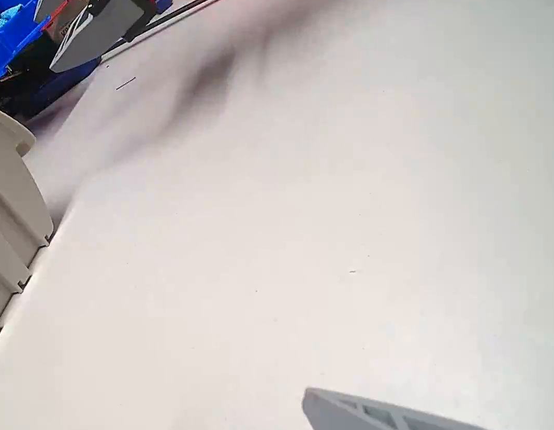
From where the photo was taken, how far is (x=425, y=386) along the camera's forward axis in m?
0.161

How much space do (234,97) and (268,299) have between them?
0.205 metres

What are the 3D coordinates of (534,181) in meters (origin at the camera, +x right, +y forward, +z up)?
(0.098, 0.205, 0.013)

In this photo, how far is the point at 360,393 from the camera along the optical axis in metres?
0.167

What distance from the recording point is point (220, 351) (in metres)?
0.202

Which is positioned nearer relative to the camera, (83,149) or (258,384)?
(258,384)

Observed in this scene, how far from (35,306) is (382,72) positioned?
25.0 cm

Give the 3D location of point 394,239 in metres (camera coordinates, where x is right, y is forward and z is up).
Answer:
(0.047, 0.212, -0.010)

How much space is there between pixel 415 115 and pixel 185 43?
33.7 cm

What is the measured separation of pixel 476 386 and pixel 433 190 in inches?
3.61

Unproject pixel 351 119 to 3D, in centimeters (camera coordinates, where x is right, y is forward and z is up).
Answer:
(4.1, 28.8, 5.1)

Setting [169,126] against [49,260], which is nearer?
[49,260]

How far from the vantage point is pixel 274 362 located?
0.189m

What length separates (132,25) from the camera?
337 mm

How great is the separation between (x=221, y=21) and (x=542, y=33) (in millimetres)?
340

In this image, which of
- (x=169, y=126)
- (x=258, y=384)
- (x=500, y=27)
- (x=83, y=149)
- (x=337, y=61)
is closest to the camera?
(x=258, y=384)

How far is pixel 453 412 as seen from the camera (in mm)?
151

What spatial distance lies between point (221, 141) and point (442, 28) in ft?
0.483

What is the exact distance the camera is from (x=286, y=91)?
13.65 inches

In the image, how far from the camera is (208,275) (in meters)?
0.240

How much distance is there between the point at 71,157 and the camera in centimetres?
44.4

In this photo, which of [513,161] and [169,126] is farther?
[169,126]

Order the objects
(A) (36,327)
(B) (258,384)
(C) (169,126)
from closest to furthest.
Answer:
(B) (258,384) < (A) (36,327) < (C) (169,126)
